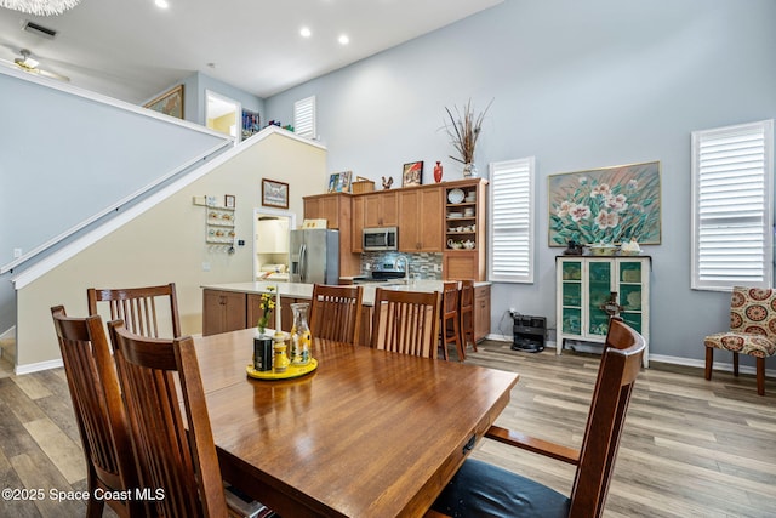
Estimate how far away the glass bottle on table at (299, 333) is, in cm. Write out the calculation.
Edges: (301, 302), (300, 365)
True span ≈ 26.1 cm
Span in pixels = √((301 − 300)² + (365 − 302)²) = 63 px
Focal length ≈ 370 px
Distance = focal length × true span ÷ span in pixels = 370 × 26.1 ÷ 63 = 153.3 cm
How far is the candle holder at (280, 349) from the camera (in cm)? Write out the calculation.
Edges: (281, 331), (281, 372)
True span ≈ 16.4 cm
Span in pixels = 372 − 331 = 41 px
Distance = focal length × true span ÷ span in pixels = 370 × 16.4 ÷ 41 = 148.0 cm
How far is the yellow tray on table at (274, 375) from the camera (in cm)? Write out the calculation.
Edges: (246, 373), (318, 366)
True span ≈ 27.9 cm
Span in pixels = √((318 − 246)² + (373 − 366)²) = 72 px
Distance = focal length × true span ÷ span in pixels = 370 × 27.9 ÷ 72 = 143.4 cm
